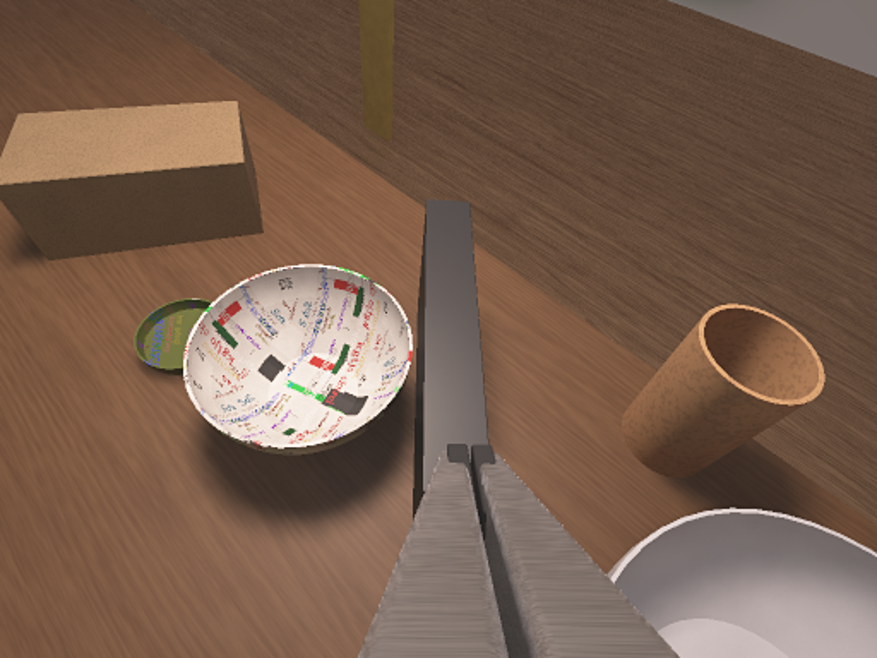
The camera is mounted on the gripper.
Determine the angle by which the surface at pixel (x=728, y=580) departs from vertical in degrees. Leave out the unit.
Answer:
48
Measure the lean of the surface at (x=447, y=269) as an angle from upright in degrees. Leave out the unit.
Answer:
90
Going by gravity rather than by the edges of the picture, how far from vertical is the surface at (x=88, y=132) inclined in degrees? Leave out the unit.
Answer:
90
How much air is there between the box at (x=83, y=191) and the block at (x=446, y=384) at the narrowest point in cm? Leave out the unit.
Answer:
16.4
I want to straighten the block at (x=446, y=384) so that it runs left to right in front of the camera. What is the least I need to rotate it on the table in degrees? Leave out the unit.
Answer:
90
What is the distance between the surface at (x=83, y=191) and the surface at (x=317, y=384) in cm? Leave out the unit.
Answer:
23.4
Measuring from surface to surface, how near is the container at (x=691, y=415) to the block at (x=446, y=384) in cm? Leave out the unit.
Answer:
12.1
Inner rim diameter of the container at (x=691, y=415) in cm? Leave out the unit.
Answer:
6.1
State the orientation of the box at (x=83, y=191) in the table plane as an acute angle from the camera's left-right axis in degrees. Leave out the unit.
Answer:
17
